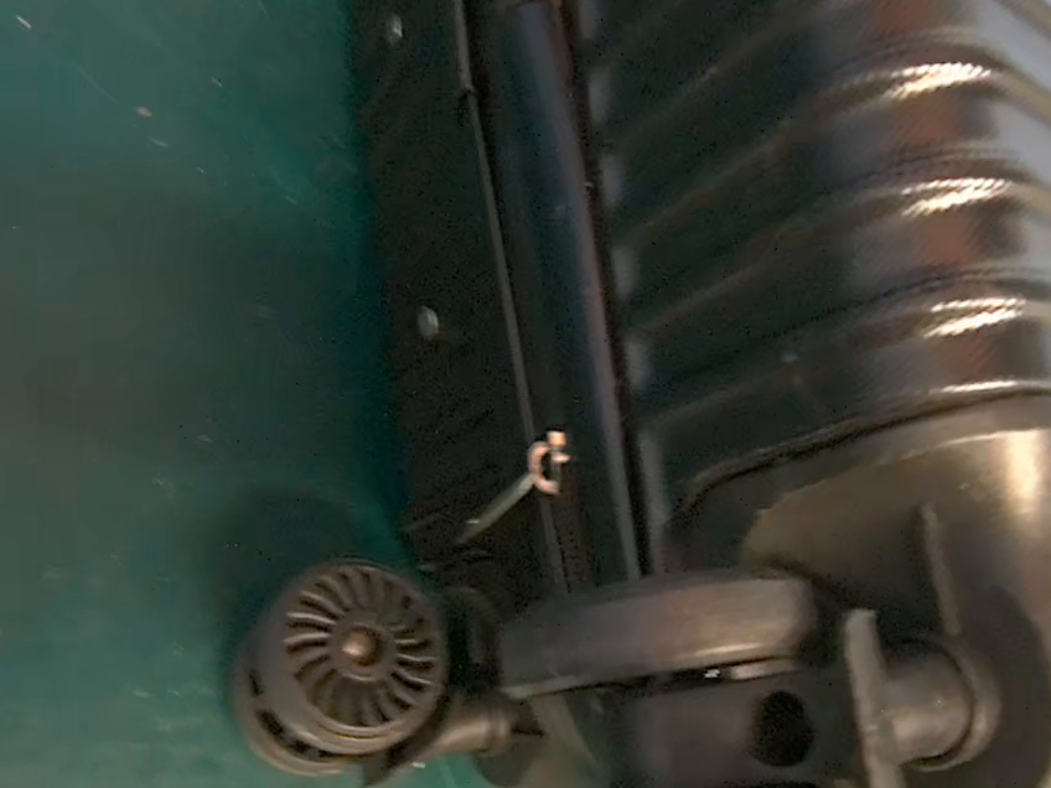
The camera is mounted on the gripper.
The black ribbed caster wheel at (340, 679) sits 218 mm from the camera.
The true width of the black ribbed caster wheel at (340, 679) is 64 mm.
